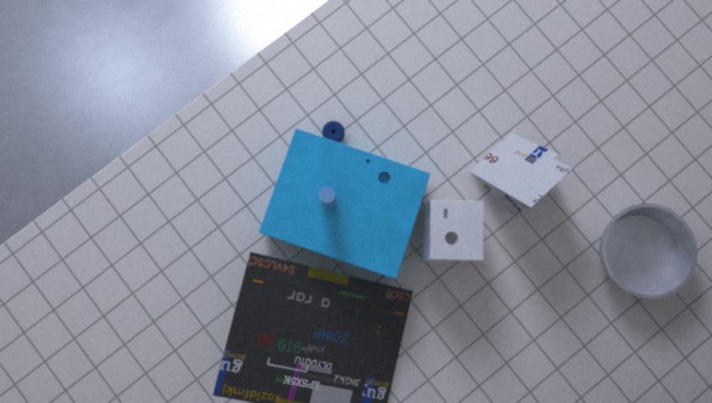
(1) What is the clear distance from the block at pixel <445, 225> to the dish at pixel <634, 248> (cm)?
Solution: approx. 15.8cm
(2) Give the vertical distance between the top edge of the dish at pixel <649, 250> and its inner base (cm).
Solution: approx. 2.9cm
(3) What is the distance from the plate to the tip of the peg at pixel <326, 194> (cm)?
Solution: approx. 4.8cm
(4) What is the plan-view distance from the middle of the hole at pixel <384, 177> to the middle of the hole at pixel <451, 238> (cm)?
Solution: approx. 10.9cm
